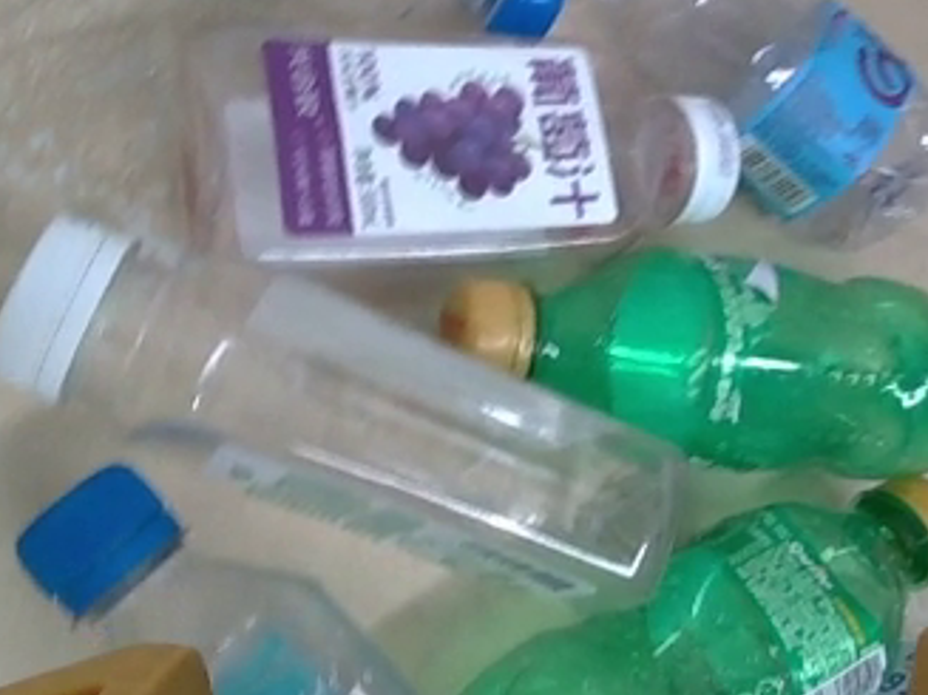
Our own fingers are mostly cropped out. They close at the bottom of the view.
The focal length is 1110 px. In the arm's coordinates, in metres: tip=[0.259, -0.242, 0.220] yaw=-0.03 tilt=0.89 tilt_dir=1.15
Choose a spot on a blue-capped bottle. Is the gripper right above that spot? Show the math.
Blue-capped bottle: pixel (708, 1)
Where the gripper would land: (186, 674)
Offset right in the picture ≈ 0.129 m
Offset up in the picture ≈ 0.201 m
Picture right, in the arm's axes = (cos(yaw), sin(yaw)) = (cos(-0.03), sin(-0.03)) = (1.000, -0.030)
Picture up, in the arm's axes = (-sin(yaw), cos(yaw)) = (0.030, 1.000)
Move = offset right * picture right + offset up * picture up = 0.129 * (1.000, -0.030) + 0.201 * (0.030, 1.000) = (0.135, 0.197) m
Goal = tip + move = (0.259, -0.242) + (0.135, 0.197) = (0.394, -0.045) m
Distance to move = sqrt(0.135^2 + 0.197^2) = 0.239 m
Lined up (within 0.02 m)? 0.239 >= 0.02, so no
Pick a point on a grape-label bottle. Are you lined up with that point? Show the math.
Grape-label bottle: pixel (336, 151)
Where the gripper would land: (186, 674)
Offset right in the picture ≈ 0.015 m
Offset up in the picture ≈ 0.124 m
Picture right, in the arm's axes = (cos(yaw), sin(yaw)) = (cos(-0.03), sin(-0.03)) = (1.000, -0.030)
Picture up, in the arm's axes = (-sin(yaw), cos(yaw)) = (0.030, 1.000)
Move = offset right * picture right + offset up * picture up = 0.015 * (1.000, -0.030) + 0.124 * (0.030, 1.000) = (0.019, 0.124) m
Goal = tip + move = (0.259, -0.242) + (0.019, 0.124) = (0.278, -0.118) m
Distance to move = sqrt(0.019^2 + 0.124^2) = 0.125 m
Lined up (within 0.02 m)? 0.125 >= 0.02, so no
